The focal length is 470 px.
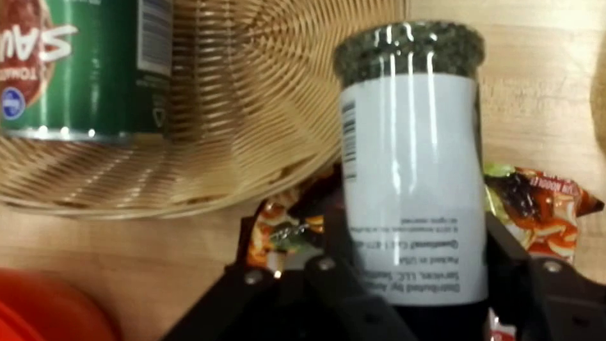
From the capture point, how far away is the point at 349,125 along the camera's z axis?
0.141 meters

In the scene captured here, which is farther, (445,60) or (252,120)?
(252,120)

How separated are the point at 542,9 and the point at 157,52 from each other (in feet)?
0.608

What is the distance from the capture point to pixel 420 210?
0.127 m

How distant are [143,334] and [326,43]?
0.182 meters

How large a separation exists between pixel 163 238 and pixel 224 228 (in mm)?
33

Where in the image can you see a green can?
(89, 55)

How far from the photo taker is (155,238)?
9.94 inches

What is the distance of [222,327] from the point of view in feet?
0.318

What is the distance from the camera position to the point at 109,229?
0.255 meters

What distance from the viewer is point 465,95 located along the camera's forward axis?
0.433ft

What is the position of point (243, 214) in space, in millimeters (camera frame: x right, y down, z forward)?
(-31, 23, 247)

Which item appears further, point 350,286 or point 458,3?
point 458,3

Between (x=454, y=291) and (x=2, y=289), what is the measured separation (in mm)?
171

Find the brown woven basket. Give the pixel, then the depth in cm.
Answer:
(274, 106), 23.9 cm

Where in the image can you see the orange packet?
(550, 209)

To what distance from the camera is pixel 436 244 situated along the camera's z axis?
0.414 feet

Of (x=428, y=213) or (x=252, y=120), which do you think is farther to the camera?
(x=252, y=120)

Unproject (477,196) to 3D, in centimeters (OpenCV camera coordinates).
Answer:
(5.0, 0.8, 13.3)

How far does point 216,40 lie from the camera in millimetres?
244
